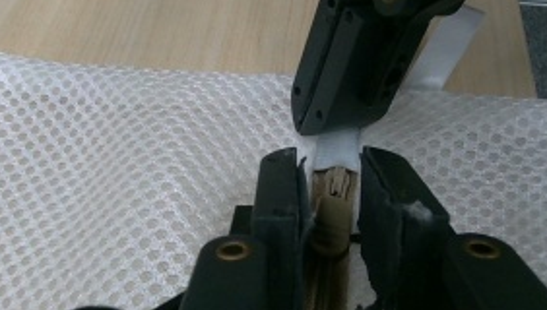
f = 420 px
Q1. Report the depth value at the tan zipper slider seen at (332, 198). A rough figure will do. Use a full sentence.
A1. In camera coordinates, the tan zipper slider seen at (332, 198) has a depth of 10 cm.

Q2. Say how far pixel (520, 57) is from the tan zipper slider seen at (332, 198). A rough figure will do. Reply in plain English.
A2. Straight-line distance, pixel (520, 57) to the tan zipper slider seen at (332, 198): 10 cm.

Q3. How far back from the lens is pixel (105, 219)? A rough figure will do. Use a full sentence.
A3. From the lens, pixel (105, 219) is about 12 cm away.

